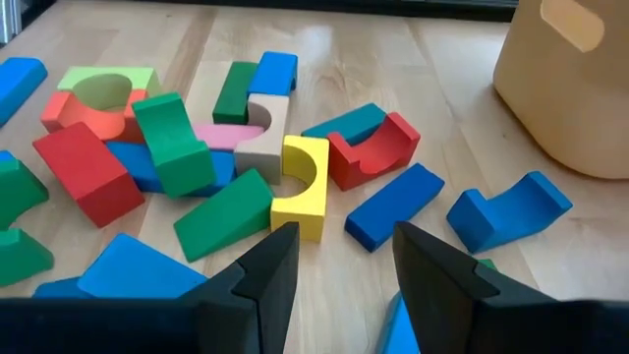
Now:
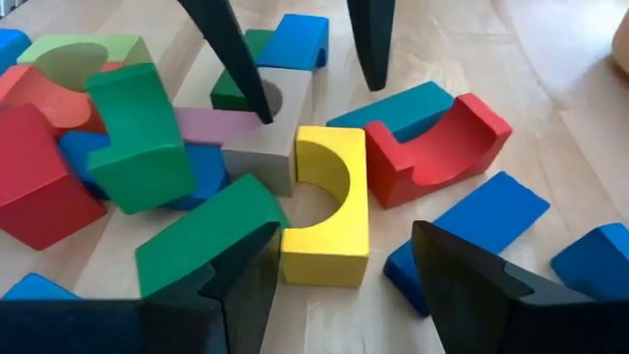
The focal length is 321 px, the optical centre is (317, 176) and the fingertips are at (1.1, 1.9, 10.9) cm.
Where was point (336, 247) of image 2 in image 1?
[306, 210]
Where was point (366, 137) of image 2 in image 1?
[329, 143]
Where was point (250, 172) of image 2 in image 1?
[253, 167]
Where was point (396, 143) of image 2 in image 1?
[348, 146]
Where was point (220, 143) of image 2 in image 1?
[232, 148]
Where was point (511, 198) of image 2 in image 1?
[422, 180]
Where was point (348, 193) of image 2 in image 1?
[314, 180]
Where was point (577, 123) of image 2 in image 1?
[469, 131]
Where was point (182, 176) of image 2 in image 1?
[210, 170]
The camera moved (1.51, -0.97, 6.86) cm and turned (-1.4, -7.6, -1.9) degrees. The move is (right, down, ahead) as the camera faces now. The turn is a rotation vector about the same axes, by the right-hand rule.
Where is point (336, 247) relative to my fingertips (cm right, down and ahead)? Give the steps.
In image 1: (306, 210)
Lens distortion: small
Corrected for the turn = (306, 210) rotated by (1.4, 7.6, 1.9) degrees = (348, 203)
Shift in y = 203 - 247 = -44 px
Pixels from centre = 203 - 176 = 27 px
Depth = (focal length × move down - pixels from centre × move ahead) / shift = (321 × (-0.97) - 27 × 6.86) / (-44) = (-311.37 - 185.22) / (-44) = -496.59 / (-44) = 11.3 cm
Right of the camera = (x - centre x) × depth / focal length = (336 - 317) × 11.3 / 321 = 0.7 cm
Down from the camera = (y - centre y) × depth / focal length = (247 - 176) × 11.3 / 321 = 2.5 cm
From the fingertips = (right, down, depth) - fingertips = (0.7, 2.5, 11.3) - (1.1, 1.9, 10.9) = (-0.4, 0.6, 0.4) cm
Between the fingers? yes
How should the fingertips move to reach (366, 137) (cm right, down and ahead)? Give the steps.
In image 1: (329, 143)
Lens distortion: small
Corrected for the turn = (329, 143) rotated by (1.4, 7.6, 1.9) degrees = (373, 136)
Shift in x = 373 - 366 = 7 px, too small to triangulate
Depth by eye ≈ 14.1 cm
Right of the camera = (x - centre x) × depth / focal length = (366 - 317) × 14.1 / 321 = 2.2 cm
Down from the camera = (y - centre y) × depth / focal length = (137 - 176) × 14.1 / 321 = -1.7 cm
From the fingertips = (right, down, depth) - fingertips = (2.2, -1.7, 14.1) - (1.1, 1.9, 10.9) = (1.1, -3.6, 3.2) cm
Between the fingers? no
